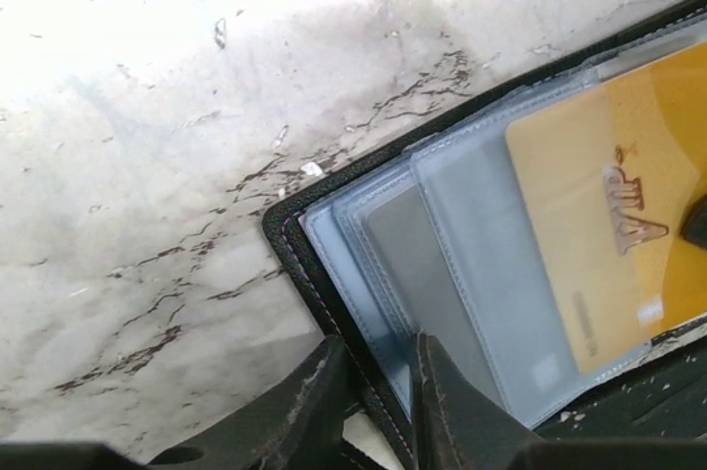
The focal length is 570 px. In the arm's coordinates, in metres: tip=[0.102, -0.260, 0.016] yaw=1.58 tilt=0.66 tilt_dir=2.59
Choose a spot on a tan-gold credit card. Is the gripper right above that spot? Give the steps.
Tan-gold credit card: pixel (616, 152)
Where the gripper would land: (376, 342)
Error right in the image ≈ 0.061 m
Error up in the image ≈ 0.048 m
Image right, in the arm's axes = (cos(yaw), sin(yaw)) = (cos(1.58), sin(1.58)) = (-0.009, 1.000)
Image up, in the arm's axes = (-sin(yaw), cos(yaw)) = (-1.000, -0.009)
Move = error right × image right + error up × image up = 0.061 × (-0.009, 1.000) + 0.048 × (-1.000, -0.009) = (-0.049, 0.061) m
Goal = tip + move = (0.102, -0.260) + (-0.049, 0.061) = (0.053, -0.199) m
Distance to move = √((-0.049)² + 0.061²) = 0.078 m
Lined up (within 0.02 m)? 0.078 ≥ 0.02, so no
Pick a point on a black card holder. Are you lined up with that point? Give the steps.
Black card holder: pixel (665, 17)
Where the gripper would land: (376, 342)
Error right in the image ≈ 0.087 m
Error up in the image ≈ 0.083 m
Image right, in the arm's axes = (cos(yaw), sin(yaw)) = (cos(1.58), sin(1.58)) = (-0.009, 1.000)
Image up, in the arm's axes = (-sin(yaw), cos(yaw)) = (-1.000, -0.009)
Move = error right × image right + error up × image up = 0.087 × (-0.009, 1.000) + 0.083 × (-1.000, -0.009) = (-0.084, 0.086) m
Goal = tip + move = (0.102, -0.260) + (-0.084, 0.086) = (0.018, -0.174) m
Distance to move = √((-0.084)² + 0.086²) = 0.120 m
Lined up (within 0.02 m)? 0.120 ≥ 0.02, so no
